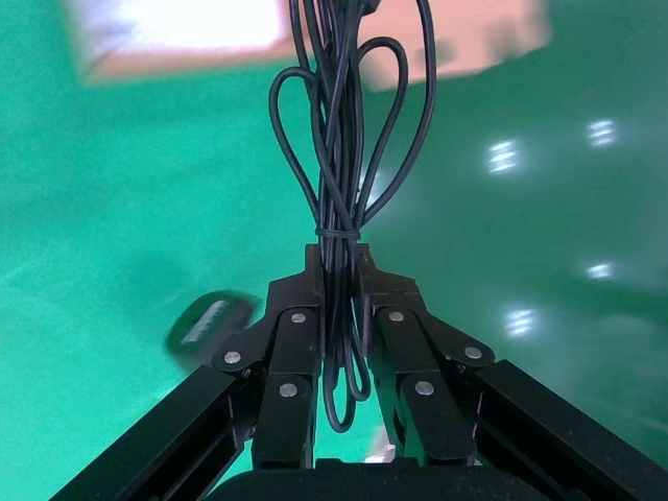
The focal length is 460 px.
How far into the scene is pixel column 403, row 388, counting from the camera?
[A] 8.8 centimeters [B] 4.5 centimeters
[A] 8.8 centimeters
what depth is pixel column 254, row 65 at
[A] 37.0 centimeters [B] 67.2 centimeters
[A] 37.0 centimeters
Report the point-to-point distance between pixel column 115, row 207 and pixel column 232, row 260.
[A] 10.0 centimeters [B] 6.4 centimeters
[A] 10.0 centimeters
